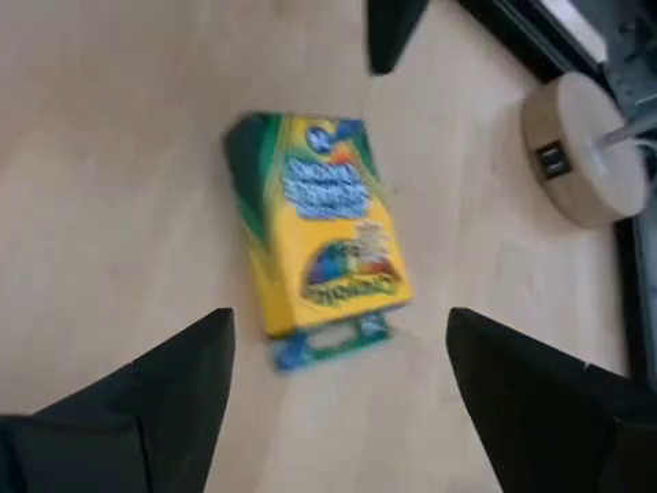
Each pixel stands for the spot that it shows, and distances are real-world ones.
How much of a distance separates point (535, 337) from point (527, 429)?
264 millimetres

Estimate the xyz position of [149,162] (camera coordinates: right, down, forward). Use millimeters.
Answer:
(-77, -36, 186)

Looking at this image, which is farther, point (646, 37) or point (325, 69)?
point (646, 37)

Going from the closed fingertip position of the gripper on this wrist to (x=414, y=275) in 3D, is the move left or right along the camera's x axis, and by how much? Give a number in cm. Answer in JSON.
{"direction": "right", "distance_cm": 4.6}

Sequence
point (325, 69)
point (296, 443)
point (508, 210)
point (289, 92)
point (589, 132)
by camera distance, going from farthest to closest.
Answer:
point (589, 132) > point (508, 210) > point (325, 69) > point (289, 92) > point (296, 443)

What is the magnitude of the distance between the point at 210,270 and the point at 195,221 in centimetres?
2.3

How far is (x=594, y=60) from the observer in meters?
0.482

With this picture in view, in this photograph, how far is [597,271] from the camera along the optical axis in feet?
1.300

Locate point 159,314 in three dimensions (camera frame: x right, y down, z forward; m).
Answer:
(-0.067, 0.027, 0.171)

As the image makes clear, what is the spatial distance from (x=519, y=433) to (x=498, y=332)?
19 mm

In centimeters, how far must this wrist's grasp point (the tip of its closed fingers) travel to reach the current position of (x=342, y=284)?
8.6

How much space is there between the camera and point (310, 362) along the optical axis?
0.667 feet

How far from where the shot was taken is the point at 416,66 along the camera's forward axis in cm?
32.6

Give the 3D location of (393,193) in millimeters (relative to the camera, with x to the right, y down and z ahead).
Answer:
(38, -32, 272)

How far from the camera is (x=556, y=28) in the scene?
44.0 cm

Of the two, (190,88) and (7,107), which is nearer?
(7,107)

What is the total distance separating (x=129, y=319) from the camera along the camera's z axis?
0.537 ft

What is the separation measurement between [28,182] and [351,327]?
15.3 cm

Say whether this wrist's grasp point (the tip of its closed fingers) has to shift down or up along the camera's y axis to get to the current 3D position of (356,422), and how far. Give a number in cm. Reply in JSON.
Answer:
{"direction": "down", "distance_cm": 6.4}

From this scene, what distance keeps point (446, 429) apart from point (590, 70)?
40.8 cm

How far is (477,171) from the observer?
33.2cm

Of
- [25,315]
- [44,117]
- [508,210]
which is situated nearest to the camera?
[25,315]

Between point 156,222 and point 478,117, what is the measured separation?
0.271 metres

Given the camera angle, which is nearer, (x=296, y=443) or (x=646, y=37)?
(x=296, y=443)

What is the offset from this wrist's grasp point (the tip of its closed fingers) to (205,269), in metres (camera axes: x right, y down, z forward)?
(-0.056, -0.010, 0.078)

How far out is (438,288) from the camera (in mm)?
271

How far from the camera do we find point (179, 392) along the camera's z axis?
0.069 m
